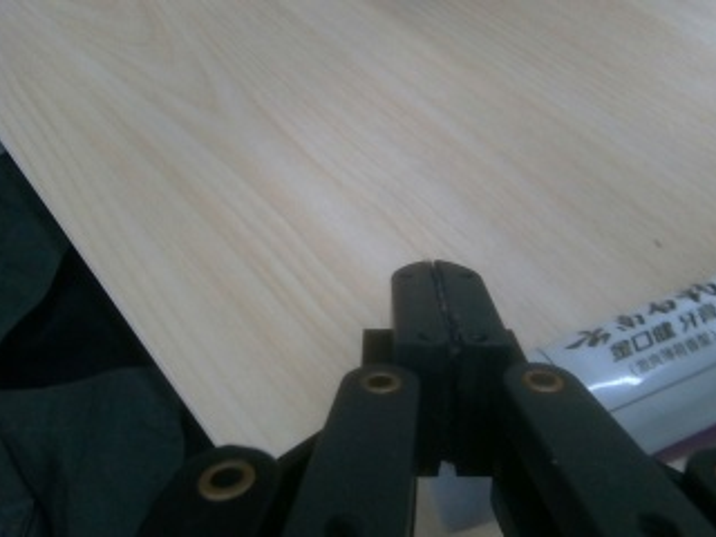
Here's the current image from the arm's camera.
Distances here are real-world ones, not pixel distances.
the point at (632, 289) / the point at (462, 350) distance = 73 mm
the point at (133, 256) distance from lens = 151 mm
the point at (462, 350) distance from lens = 78 mm
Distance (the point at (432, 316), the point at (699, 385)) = 53 mm
